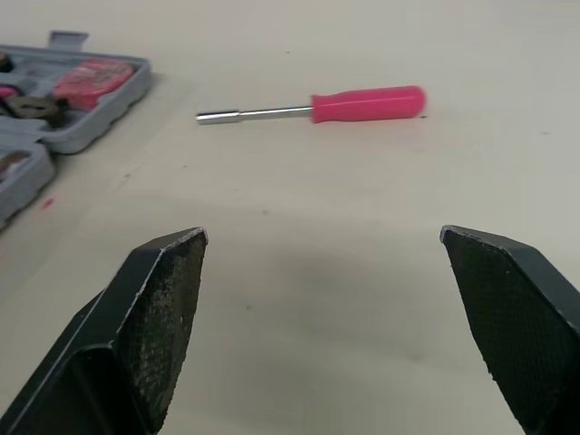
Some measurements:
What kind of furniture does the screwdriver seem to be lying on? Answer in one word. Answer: Table
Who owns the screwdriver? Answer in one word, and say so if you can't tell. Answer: Unknown
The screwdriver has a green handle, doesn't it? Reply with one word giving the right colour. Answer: Pink
Depth estimate for pixel 169,243, please. Answer: In this image, the depth of pixel 169,243 is roughly 7.8 cm.
Pixel 95,148 and pixel 135,63: which one is nearer to the camera? Answer: In the depth comparison of pixel 95,148 and pixel 135,63, the closer one is pixel 95,148.
Let me check the distance from pixel 169,243 to the screwdriver at 344,103. Answer: The segment joining pixel 169,243 and the screwdriver at 344,103 has a length of 20.8 cm.
Which is further into the scene, pixel 204,248 or the screwdriver at 344,103? Answer: Of pixel 204,248 and the screwdriver at 344,103, the camera is farther from the screwdriver at 344,103.
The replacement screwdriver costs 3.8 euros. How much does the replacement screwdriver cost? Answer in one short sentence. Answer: The replacement screwdriver costs 3.8 euros.
